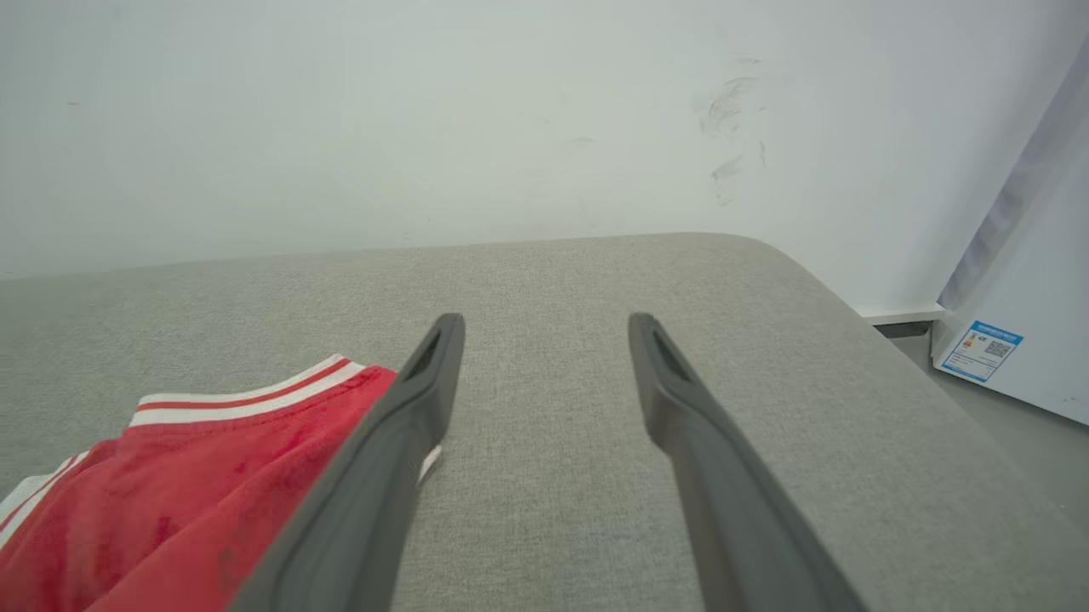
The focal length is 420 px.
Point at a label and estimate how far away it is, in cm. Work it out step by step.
Pixel: (989, 342)
Opposite edges: (963, 375), (999, 329)
Size in the image = sqrt((999 - 963)**2 + (375 - 329)**2) = 58 px
Actual size ~ 10.2 cm
Distance from the camera = focal length * actual size / size in the image = 420 * 10.2 / 58 = 73.9 cm
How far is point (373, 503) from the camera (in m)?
0.064
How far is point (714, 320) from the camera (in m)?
0.340
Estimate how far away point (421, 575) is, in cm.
18.7
